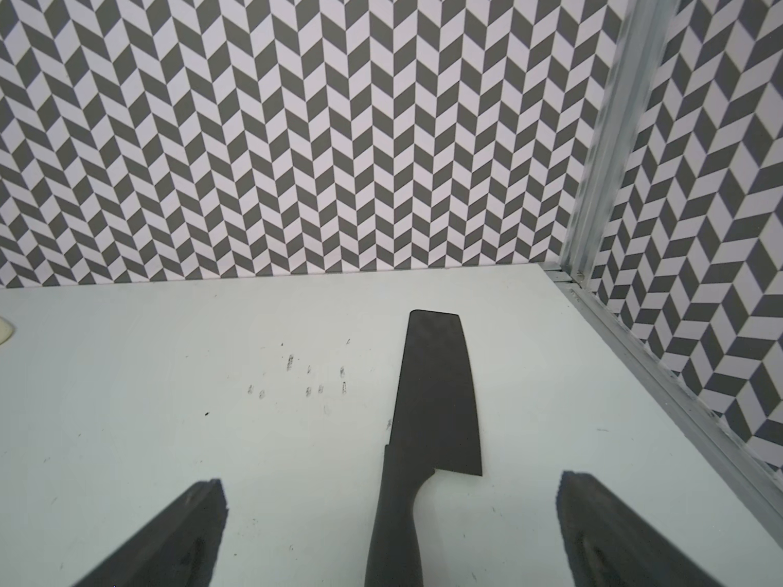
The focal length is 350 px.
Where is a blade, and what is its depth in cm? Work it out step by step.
Position in the image: (434, 421)
Endpoints: (398, 384), (474, 396)
Span in pixels = √((474 − 398)² + (396 − 384)²) = 77 px
Physical span ≈ 6.1 cm
Distance from the camera = focal length × physical span / span in pixels = 350 × 6.1 / 77 = 27.7 cm
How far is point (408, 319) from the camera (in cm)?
37.3
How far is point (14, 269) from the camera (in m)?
0.473
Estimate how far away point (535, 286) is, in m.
0.424
